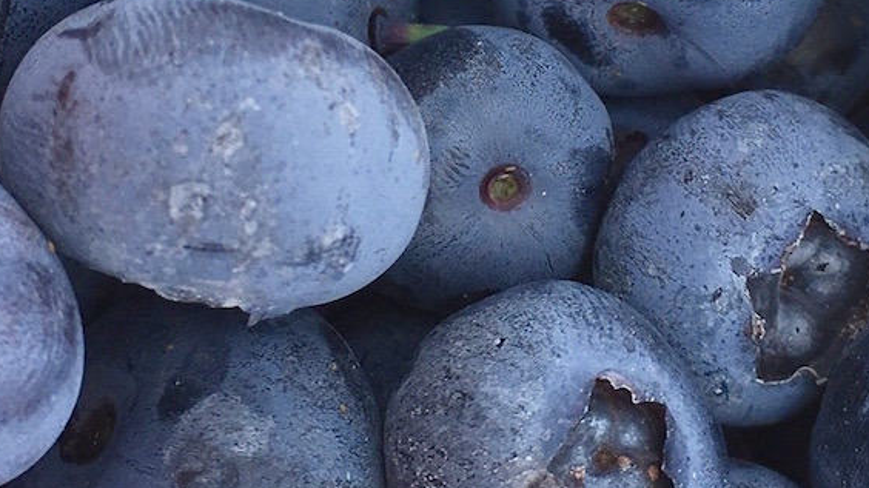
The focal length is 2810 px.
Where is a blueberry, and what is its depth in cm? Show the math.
Location: (216, 153)
Opposite edges: (3, 103), (422, 197)
Size in pixels = √((422 - 3)² + (197 - 103)²) = 429 px
True size ≈ 1.9 cm
Depth = focal length × true size / size in pixels = 2810 × 1.9 / 429 = 12.4 cm
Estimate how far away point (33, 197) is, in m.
0.127
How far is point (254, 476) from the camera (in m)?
0.129
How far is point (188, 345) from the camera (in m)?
0.133
